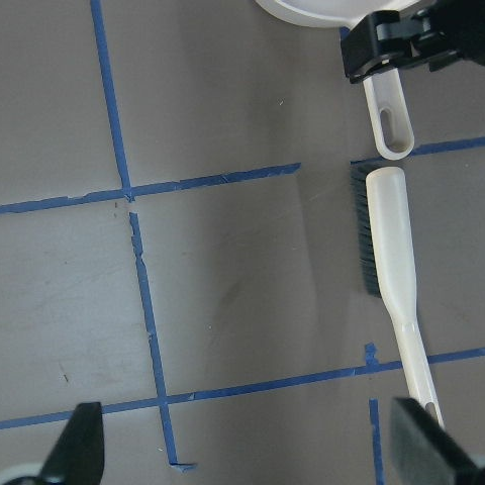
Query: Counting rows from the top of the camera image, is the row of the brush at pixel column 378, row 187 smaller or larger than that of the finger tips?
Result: The row number is smaller for the brush at pixel column 378, row 187.
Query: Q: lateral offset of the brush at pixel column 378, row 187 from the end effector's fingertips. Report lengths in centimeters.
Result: 15.1 centimeters to the right, more or less.
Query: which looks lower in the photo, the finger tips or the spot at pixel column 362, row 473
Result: In the photo, the spot at pixel column 362, row 473 appears lower than the finger tips.
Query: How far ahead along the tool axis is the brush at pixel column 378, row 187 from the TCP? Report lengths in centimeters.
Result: Still 30.6 centimeters.
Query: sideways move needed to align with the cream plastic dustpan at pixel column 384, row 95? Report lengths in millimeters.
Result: It's 148 millimeters to the right.
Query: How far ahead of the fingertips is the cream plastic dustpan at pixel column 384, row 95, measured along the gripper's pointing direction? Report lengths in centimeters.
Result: About 29.0 centimeters.
